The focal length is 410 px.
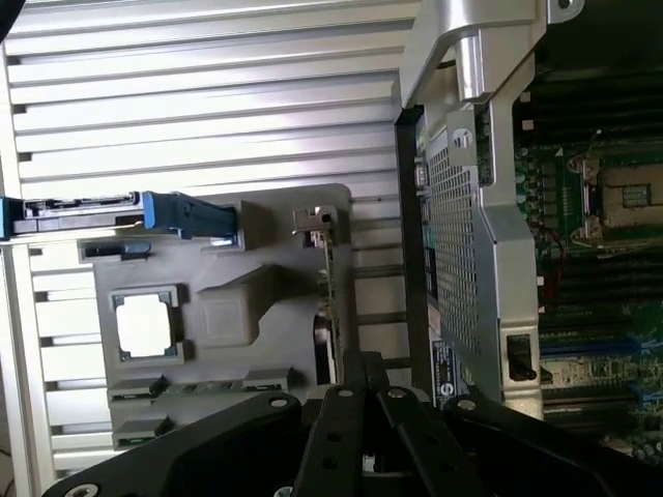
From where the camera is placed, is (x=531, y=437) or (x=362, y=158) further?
(x=362, y=158)

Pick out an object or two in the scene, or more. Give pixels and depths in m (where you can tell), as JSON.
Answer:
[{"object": "silver bracket", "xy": [313, 220], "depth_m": 0.215}, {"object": "gpu", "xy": [328, 299]}]

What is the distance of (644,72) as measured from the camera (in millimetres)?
303

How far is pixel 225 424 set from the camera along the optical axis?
0.093 metres

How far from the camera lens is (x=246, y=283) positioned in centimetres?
22.1

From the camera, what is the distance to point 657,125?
307 mm

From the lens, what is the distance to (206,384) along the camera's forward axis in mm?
337

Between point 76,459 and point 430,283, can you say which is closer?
point 430,283

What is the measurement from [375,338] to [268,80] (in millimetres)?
233

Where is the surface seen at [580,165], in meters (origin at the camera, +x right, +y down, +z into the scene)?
(0.192, -0.068, 0.311)

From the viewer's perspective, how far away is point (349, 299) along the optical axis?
1.119ft

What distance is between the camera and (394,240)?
0.342m

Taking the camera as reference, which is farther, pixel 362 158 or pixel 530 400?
pixel 362 158

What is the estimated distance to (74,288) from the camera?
348mm

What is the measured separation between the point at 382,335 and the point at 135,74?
0.303 meters

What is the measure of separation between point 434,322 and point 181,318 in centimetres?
20.7

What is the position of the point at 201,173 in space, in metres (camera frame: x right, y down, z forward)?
(-0.109, -0.067, 0.343)

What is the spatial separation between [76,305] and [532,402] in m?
0.353
